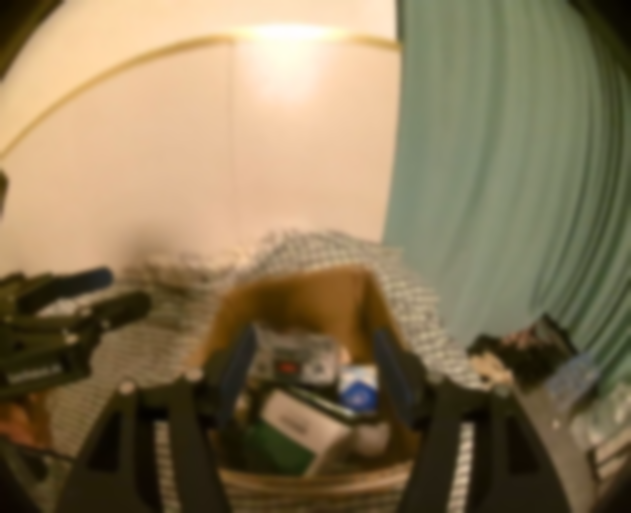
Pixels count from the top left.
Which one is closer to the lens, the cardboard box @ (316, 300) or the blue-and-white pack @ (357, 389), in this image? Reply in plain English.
The blue-and-white pack, it seems.
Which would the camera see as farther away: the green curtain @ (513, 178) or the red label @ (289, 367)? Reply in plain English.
The green curtain.
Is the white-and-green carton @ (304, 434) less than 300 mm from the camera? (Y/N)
Y
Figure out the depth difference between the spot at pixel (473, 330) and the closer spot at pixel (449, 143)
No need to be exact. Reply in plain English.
Roughly 392 mm farther from the camera.
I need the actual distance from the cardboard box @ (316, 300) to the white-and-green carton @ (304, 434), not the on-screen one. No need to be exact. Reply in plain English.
Best guess: 185 mm.
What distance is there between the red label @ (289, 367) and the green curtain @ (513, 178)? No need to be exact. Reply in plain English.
The distance is about 628 mm.
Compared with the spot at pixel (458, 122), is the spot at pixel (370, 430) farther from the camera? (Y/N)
N
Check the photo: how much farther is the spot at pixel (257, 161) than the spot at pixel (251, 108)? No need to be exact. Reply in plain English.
The spot at pixel (257, 161) sits 53 mm further back.
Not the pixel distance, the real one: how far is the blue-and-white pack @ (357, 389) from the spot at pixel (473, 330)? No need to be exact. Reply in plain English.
That's roughly 798 mm.
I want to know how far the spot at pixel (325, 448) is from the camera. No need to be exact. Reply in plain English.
It's 167 mm away.
